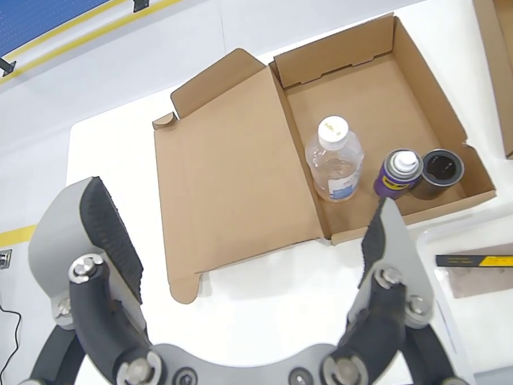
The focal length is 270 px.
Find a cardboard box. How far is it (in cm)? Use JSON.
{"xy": [235, 181], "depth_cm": 44.9}
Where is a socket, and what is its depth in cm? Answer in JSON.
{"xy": [4, 260], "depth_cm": 163.0}
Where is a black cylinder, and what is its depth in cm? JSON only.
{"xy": [443, 173], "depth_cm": 35.3}
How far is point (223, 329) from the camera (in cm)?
42.7
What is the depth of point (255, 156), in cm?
44.0
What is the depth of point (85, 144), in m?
0.625
